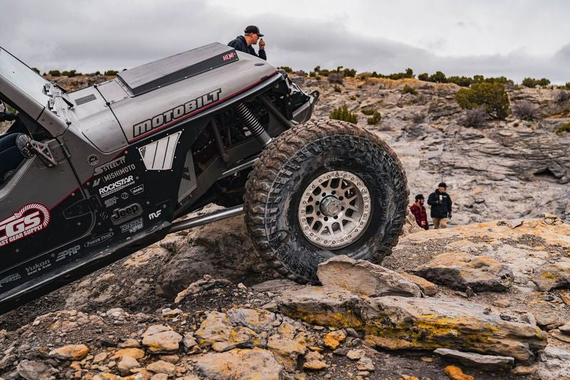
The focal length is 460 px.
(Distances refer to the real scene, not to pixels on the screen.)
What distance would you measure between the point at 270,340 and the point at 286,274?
924 millimetres

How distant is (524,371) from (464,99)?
2444 centimetres

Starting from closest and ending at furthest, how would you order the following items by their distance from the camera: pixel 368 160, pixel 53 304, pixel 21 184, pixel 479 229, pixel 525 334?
pixel 525 334, pixel 21 184, pixel 368 160, pixel 53 304, pixel 479 229

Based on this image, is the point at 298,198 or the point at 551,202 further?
the point at 551,202

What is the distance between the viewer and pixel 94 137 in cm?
339

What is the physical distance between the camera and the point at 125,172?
139 inches

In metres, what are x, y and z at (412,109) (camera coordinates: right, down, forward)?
(7.05, -4.47, 25.41)

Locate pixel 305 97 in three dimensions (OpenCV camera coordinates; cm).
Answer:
(21, -94, 467)

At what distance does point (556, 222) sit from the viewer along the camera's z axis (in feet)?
20.9

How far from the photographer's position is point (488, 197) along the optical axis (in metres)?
13.3

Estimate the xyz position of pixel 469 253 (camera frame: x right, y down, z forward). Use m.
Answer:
(2.09, 0.72, 5.17)

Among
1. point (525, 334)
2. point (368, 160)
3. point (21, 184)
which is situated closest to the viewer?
point (525, 334)

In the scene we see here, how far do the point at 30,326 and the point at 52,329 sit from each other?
0.26 meters

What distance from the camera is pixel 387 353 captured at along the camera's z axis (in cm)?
292

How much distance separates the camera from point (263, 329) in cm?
308

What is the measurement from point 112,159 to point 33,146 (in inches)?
20.8

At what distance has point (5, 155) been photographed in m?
3.46

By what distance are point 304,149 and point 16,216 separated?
220cm

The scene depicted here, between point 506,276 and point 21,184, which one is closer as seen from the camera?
point 21,184

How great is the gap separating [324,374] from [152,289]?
291 cm

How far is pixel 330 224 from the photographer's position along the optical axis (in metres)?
3.96

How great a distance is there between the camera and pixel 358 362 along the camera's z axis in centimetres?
283

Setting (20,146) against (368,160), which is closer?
(20,146)
